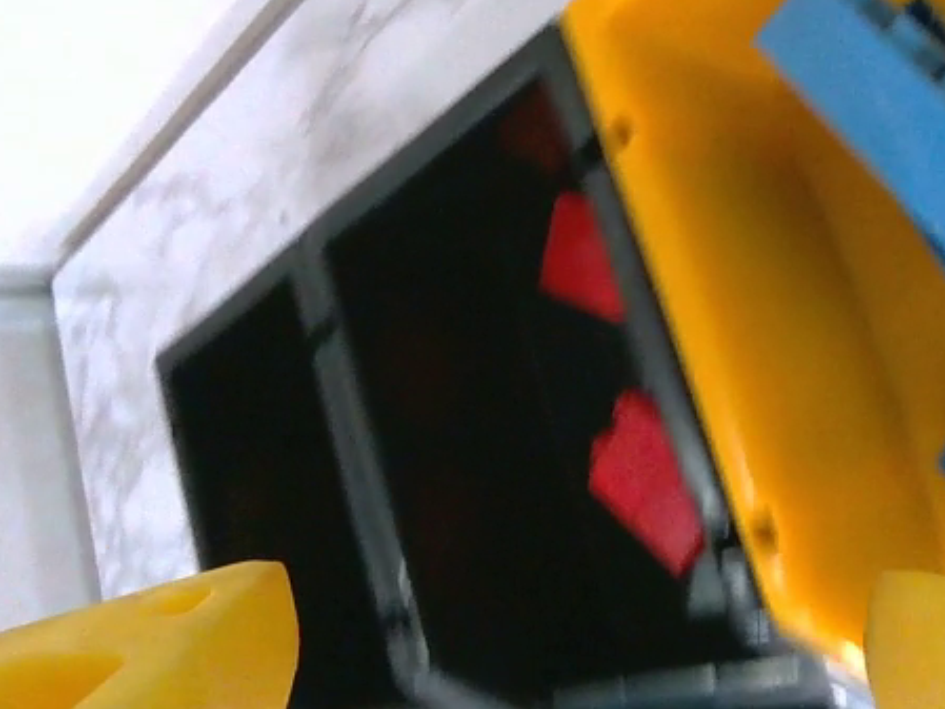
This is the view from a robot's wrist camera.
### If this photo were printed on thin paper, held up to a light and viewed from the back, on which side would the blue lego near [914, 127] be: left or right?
left

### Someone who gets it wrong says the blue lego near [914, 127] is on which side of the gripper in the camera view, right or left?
left

